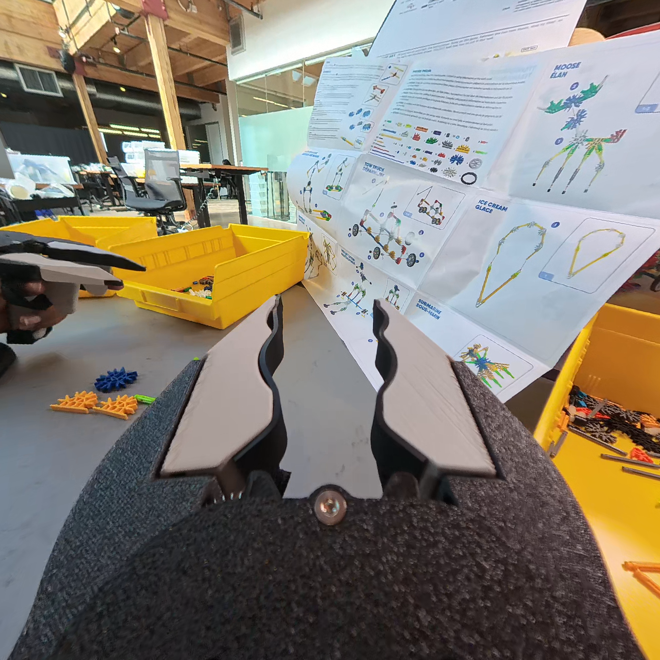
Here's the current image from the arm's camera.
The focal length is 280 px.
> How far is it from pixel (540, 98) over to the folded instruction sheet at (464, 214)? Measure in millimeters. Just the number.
132
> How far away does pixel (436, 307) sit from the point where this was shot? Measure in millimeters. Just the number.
375
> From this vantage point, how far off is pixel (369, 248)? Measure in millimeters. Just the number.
437
